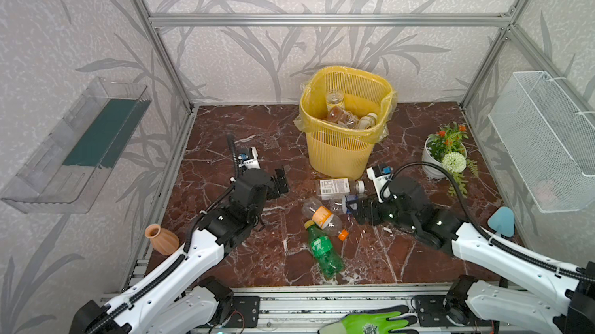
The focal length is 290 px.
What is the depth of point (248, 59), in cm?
109.9
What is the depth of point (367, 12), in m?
0.964
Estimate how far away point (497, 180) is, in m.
1.056
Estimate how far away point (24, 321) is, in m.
0.573
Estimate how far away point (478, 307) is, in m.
0.616
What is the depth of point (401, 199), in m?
0.617
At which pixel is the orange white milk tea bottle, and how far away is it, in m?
(367, 122), 0.929 m
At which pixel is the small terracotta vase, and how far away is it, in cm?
(161, 238), 76.8 cm
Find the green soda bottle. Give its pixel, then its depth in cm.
(332, 266), 77.3 cm
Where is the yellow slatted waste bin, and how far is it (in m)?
(337, 150), 0.843 m
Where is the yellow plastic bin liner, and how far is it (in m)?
(352, 100), 0.999 m
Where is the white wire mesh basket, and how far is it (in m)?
(557, 164), 0.789 m
